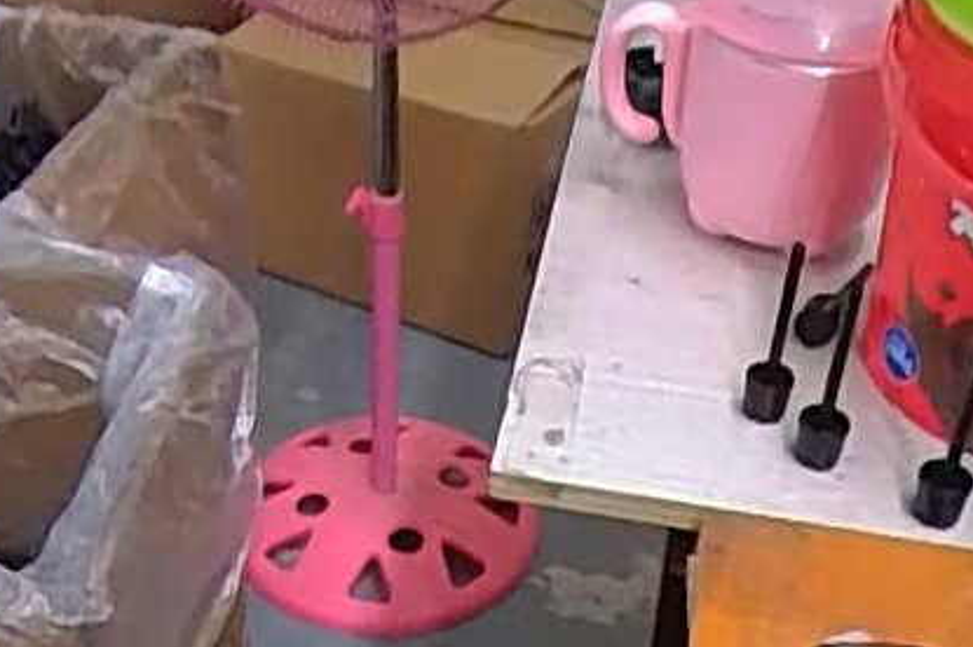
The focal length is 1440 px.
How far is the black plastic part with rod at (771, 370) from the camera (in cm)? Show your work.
Opposite edges: (795, 243), (765, 425)
Actual size ≈ 5.7 cm
Size in the image = √((795 - 765)² + (425 - 243)²) = 184 px
Depth = focal length · actual size / size in the image = 1440 · 5.7 / 184 = 44.6 cm
